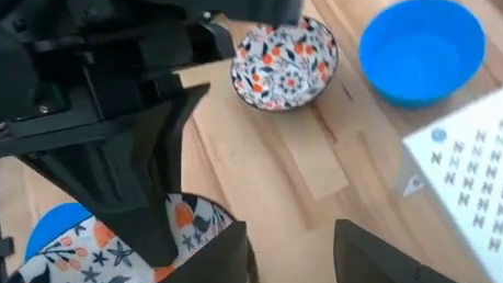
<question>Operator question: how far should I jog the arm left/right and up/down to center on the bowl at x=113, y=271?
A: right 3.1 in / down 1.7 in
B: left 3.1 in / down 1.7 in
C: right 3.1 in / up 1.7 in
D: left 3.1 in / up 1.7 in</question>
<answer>B</answer>
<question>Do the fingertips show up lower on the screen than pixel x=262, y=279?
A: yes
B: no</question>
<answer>B</answer>
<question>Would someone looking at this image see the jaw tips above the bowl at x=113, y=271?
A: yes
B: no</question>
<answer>A</answer>
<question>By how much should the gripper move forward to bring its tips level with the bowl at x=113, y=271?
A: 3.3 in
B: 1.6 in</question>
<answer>B</answer>
